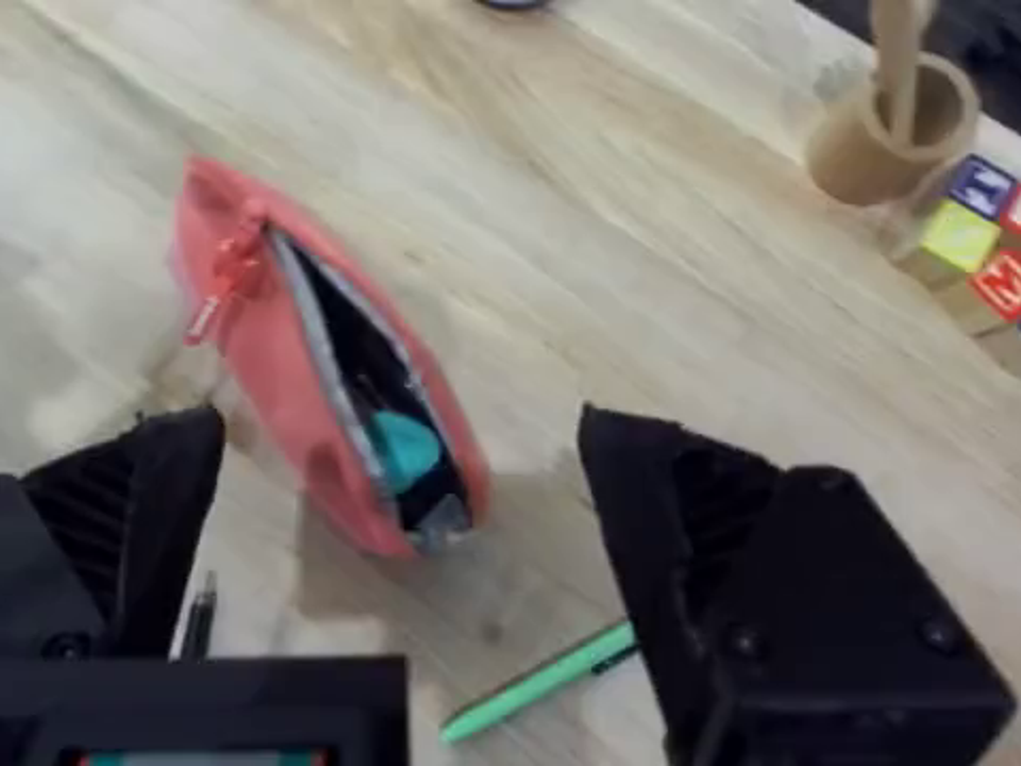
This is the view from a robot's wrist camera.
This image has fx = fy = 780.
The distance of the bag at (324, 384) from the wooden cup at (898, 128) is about 31.6 centimeters.
